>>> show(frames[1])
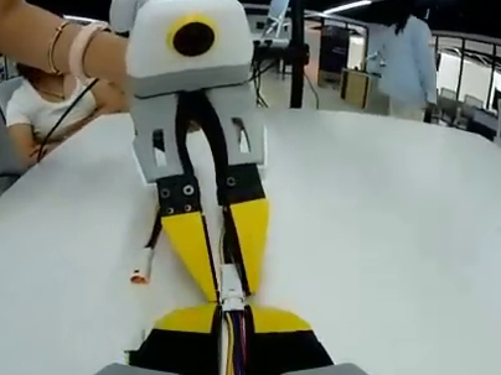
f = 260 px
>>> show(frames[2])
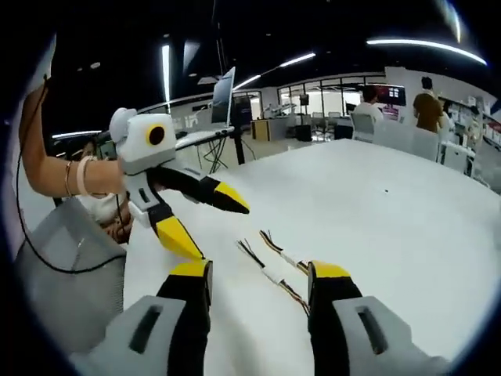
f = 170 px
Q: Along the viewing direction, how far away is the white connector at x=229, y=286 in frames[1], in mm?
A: 131
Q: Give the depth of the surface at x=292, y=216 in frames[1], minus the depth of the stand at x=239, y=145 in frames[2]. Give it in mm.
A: -593
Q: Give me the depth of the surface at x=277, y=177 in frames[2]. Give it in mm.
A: 495
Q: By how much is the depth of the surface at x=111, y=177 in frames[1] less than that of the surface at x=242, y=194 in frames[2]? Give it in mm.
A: 177
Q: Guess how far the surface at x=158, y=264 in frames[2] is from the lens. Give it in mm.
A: 225
